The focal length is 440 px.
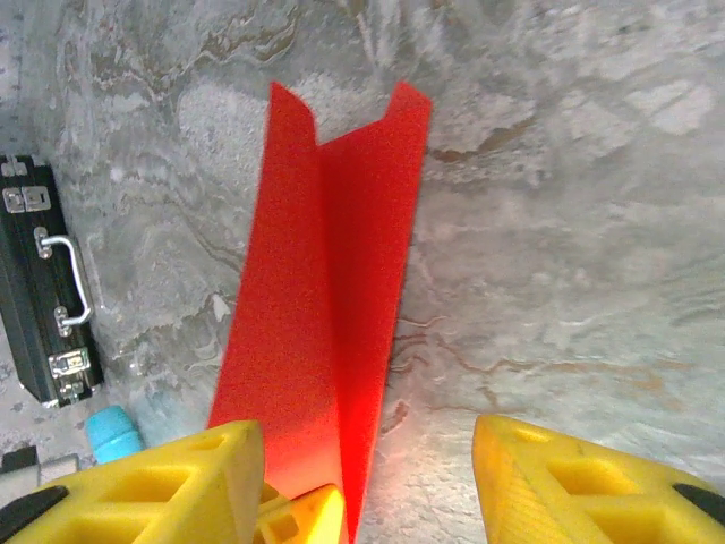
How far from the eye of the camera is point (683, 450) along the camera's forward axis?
0.116m

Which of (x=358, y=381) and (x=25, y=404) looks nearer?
(x=358, y=381)

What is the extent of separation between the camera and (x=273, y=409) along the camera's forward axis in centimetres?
14.9

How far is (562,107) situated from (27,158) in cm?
59.2

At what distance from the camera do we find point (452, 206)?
0.151 m

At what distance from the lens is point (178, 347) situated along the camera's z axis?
35.6cm

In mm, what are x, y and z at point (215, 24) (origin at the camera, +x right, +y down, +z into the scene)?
(-77, -129, 227)

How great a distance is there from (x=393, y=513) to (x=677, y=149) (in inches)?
7.35

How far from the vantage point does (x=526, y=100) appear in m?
0.126

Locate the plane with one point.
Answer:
(323,295)

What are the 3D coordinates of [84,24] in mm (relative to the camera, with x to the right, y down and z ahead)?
(-227, -202, 356)

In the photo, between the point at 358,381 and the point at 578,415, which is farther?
the point at 358,381

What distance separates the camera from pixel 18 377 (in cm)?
65.4

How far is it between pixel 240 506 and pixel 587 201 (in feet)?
0.367

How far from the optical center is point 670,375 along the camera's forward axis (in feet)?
0.378

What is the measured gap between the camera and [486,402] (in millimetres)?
158

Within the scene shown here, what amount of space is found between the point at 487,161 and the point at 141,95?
10.78 inches

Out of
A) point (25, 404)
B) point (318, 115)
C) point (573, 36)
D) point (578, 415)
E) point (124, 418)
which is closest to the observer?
point (573, 36)

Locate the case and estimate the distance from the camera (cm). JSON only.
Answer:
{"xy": [45, 283], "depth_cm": 51.1}
